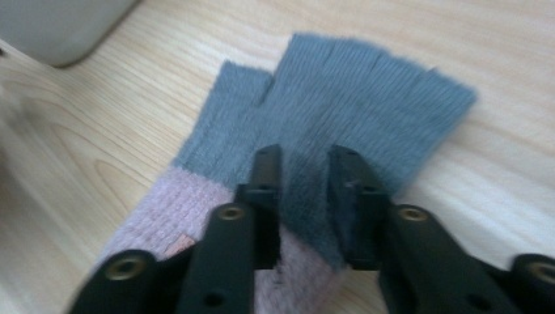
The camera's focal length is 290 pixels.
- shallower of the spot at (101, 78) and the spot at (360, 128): The spot at (360, 128)
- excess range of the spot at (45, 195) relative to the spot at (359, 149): 6.3 cm
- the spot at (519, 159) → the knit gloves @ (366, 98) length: 7.9 cm
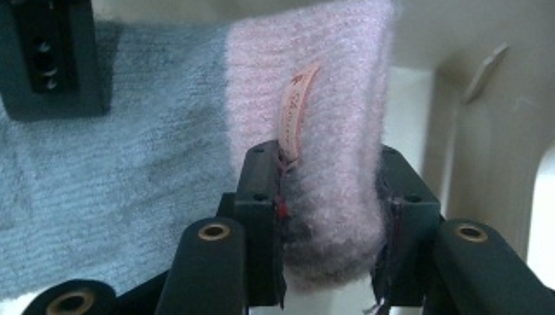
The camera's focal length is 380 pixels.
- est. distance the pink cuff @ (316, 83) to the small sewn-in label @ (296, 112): 1.0 cm
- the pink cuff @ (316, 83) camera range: 10.2 cm
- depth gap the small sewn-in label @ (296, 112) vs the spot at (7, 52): 2.5 cm
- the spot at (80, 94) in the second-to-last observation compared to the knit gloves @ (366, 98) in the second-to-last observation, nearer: The knit gloves @ (366, 98) in the second-to-last observation
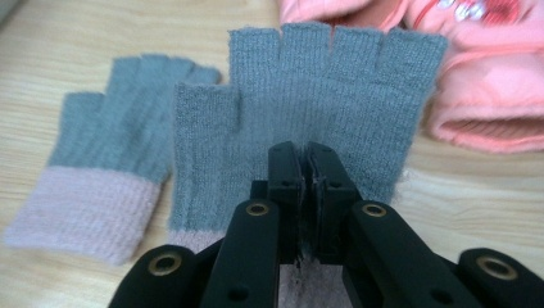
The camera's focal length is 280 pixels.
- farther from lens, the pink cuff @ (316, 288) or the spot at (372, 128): The spot at (372, 128)
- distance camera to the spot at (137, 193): 17.2 cm
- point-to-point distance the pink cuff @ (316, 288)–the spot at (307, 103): 6.2 cm
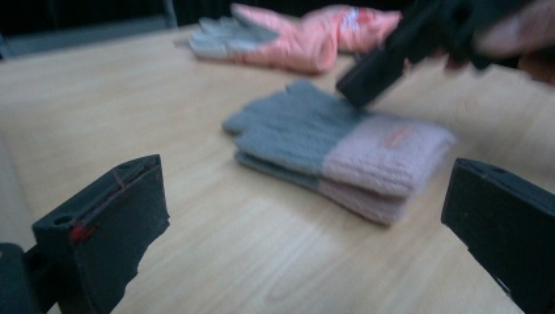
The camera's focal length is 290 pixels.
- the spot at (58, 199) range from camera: 17.7 cm
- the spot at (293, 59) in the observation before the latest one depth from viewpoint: 11.0 cm
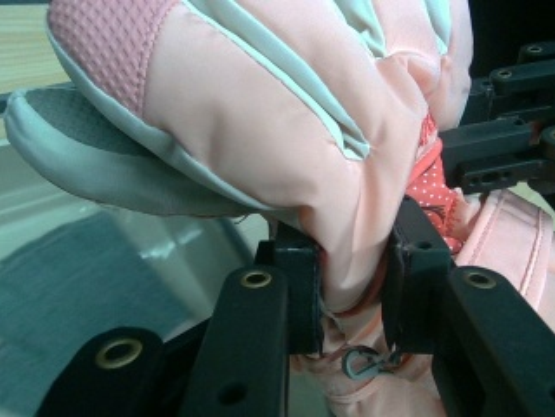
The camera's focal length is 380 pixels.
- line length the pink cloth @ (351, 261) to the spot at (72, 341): 22.7 cm
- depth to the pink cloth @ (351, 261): 8.5 cm
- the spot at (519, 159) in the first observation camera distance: 12.9 cm
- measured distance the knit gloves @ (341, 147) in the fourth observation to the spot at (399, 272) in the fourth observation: 7.7 cm
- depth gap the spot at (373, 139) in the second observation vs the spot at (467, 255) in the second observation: 3.2 cm
